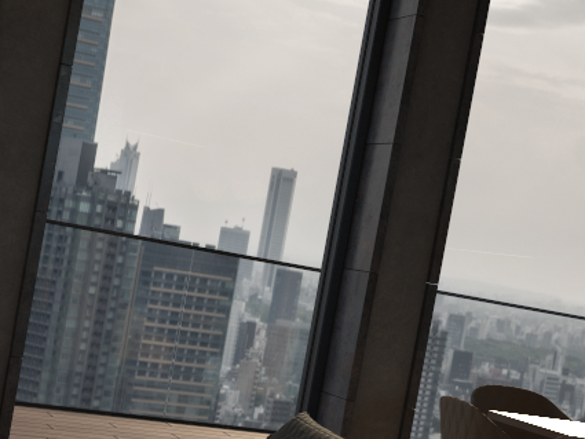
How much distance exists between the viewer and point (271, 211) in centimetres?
571

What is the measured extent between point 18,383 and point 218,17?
186 centimetres

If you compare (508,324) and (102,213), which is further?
(508,324)

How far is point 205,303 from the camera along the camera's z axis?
5577mm

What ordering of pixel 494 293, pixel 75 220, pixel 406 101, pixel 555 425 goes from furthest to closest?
1. pixel 494 293
2. pixel 406 101
3. pixel 75 220
4. pixel 555 425

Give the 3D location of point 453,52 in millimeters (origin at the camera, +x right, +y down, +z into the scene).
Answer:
(754, -775, 5791)

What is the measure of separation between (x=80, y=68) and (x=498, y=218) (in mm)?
2294

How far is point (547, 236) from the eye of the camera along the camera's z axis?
6.41 m

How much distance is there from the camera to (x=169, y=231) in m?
5.49

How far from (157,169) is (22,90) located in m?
0.78

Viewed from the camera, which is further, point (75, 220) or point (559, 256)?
point (559, 256)

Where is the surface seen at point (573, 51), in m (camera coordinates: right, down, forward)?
(1.46, -0.87, 6.43)

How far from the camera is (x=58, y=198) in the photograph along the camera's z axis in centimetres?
526

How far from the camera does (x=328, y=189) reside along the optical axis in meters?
5.83

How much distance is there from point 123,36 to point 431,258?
176 centimetres

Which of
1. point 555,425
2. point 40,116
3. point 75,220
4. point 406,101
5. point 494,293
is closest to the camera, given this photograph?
point 555,425

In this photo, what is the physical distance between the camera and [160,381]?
550 cm

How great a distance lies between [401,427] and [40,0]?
2.54m

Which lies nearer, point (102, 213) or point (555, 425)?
point (555, 425)

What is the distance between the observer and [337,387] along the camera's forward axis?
567cm

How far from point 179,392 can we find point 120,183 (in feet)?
3.26

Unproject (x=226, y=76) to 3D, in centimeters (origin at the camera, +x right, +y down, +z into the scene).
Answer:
(-30, -65, 558)

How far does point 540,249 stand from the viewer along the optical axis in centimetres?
639
